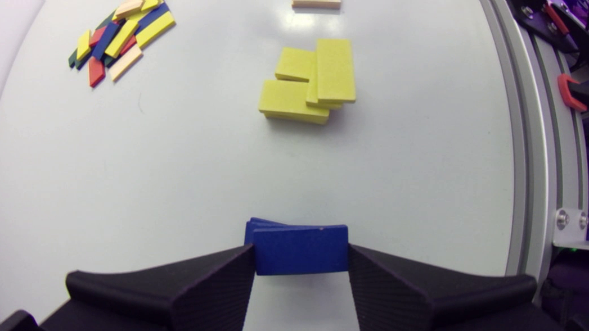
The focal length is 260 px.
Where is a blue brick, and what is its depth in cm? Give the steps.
Pixel: (300, 248)
Endpoints: (300, 226), (301, 274)
Apparent span = sqrt((301 - 300)^2 + (274 - 226)^2) = 48 px
Real span ≈ 2.8 cm
Depth = focal length * real span / apparent span = 260 * 2.8 / 48 = 15.2 cm
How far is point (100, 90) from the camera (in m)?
0.185
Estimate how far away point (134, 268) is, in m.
0.166
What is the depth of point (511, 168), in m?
0.153
